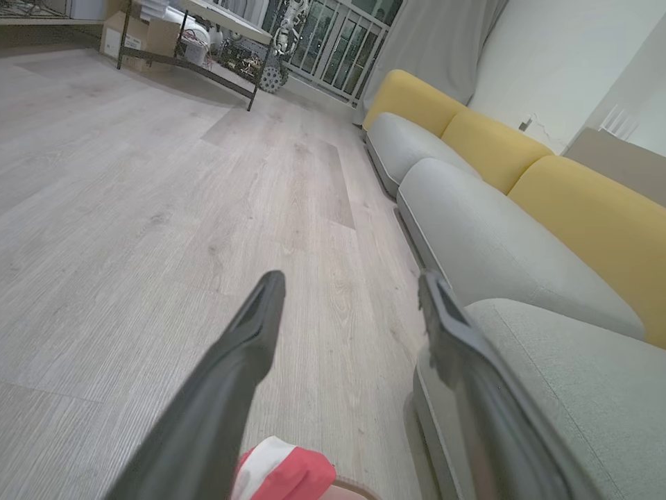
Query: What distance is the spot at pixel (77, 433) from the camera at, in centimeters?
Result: 50.3 cm
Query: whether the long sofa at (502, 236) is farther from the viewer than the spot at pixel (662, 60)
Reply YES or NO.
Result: NO
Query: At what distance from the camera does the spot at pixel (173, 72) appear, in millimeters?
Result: 2159 mm
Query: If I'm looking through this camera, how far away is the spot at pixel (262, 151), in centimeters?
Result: 173.2 cm
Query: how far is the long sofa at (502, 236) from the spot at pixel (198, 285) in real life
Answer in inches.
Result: 35.7 in
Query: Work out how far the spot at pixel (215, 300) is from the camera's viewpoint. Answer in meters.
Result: 0.814 m
